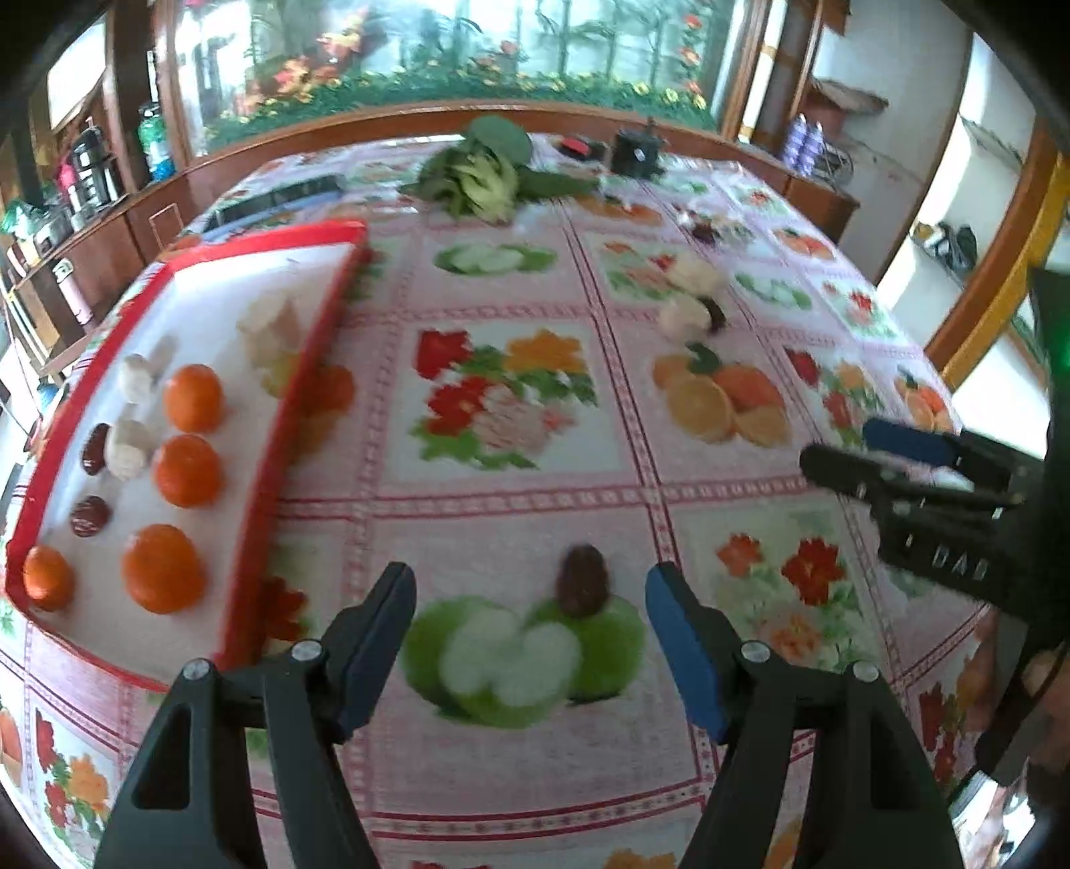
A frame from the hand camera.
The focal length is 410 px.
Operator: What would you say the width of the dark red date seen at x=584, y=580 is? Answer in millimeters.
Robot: 20
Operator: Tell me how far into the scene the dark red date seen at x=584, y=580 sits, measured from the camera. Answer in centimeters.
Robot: 13.7
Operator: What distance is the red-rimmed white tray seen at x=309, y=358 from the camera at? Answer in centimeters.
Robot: 16.5
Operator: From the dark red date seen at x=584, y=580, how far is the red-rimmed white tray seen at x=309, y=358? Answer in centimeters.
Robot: 15.1
